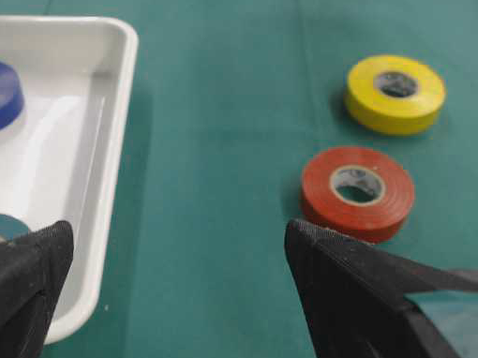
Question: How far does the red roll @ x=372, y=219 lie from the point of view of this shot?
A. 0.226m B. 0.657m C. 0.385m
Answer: C

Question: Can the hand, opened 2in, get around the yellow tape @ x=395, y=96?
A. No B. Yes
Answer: A

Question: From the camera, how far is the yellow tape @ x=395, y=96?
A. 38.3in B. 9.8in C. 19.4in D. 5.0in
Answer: C

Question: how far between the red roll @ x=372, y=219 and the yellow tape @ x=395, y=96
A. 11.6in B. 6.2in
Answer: B

